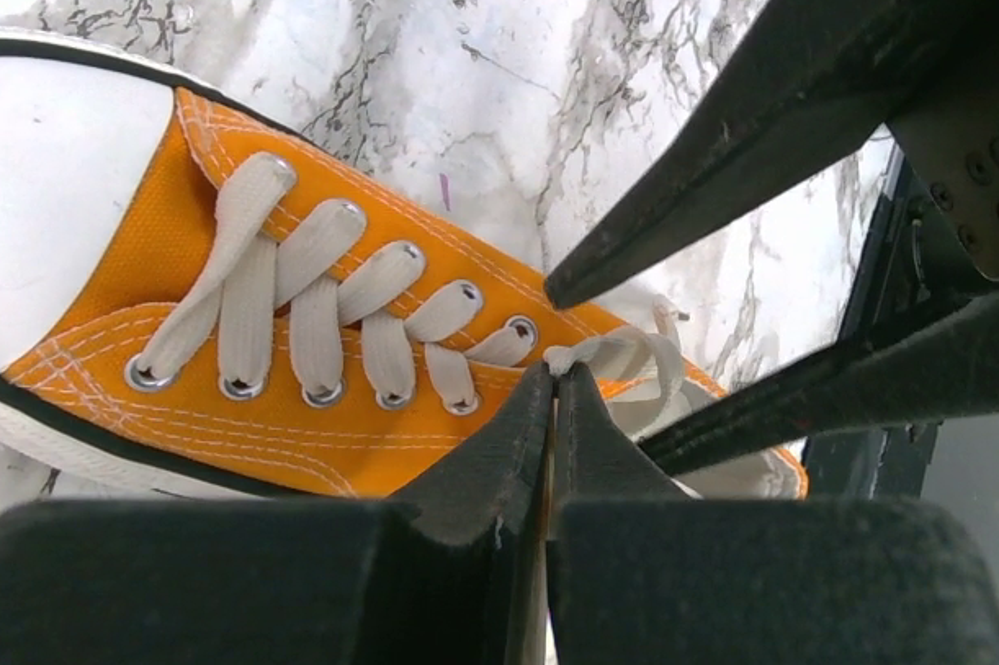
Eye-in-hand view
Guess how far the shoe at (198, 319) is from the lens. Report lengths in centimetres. 13.9 cm
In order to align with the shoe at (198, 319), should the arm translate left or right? left
